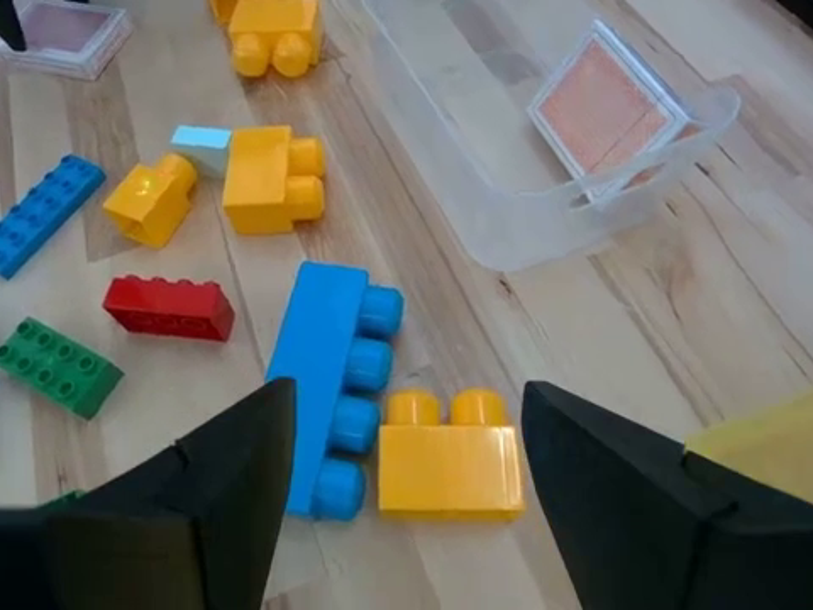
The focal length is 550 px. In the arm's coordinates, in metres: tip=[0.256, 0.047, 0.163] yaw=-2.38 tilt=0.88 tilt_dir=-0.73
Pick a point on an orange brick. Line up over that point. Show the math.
Orange brick: pixel (449, 470)
Going straight down, the gripper lands at: (417, 528)
Gap right in the picture ≈ 0.015 m
Gap up in the picture ≈ 0.022 m
Picture right, in the arm's axes = (cos(yaw), sin(yaw)) = (cos(-2.38), sin(-2.38)) = (-0.724, -0.690)
Picture up, in the arm's axes = (-sin(yaw), cos(yaw)) = (0.690, -0.724)
Move = gap right × picture right + gap up × picture up = 0.015 × (-0.724, -0.690) + 0.022 × (0.690, -0.724) = (0.004, -0.026) m
Target = tip + move = (0.256, 0.047) + (0.004, -0.026) = (0.260, 0.021) m
Length of the move = √(0.004² + (-0.026)²) = 0.026 m
Lined up before moving (within 0.02 m)? 0.026 ≥ 0.02, so no
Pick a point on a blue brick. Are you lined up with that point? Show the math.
Blue brick: pixel (332, 382)
Going straight down, the gripper lands at: (417, 528)
Gap right in the picture ≈ -0.038 m
Gap up in the picture ≈ 0.066 m
Picture right, in the arm's axes = (cos(yaw), sin(yaw)) = (cos(-2.38), sin(-2.38)) = (-0.724, -0.690)
Picture up, in the arm's axes = (-sin(yaw), cos(yaw)) = (0.690, -0.724)
Move = gap right × picture right + gap up × picture up = -0.038 × (-0.724, -0.690) + 0.066 × (0.690, -0.724) = (0.073, -0.022) m
Target = tip + move = (0.256, 0.047) + (0.073, -0.022) = (0.329, 0.025) m
Length of the move = √(0.073² + (-0.022)²) = 0.076 m
Lined up (within 0.02 m)? 0.076 ≥ 0.02, so no
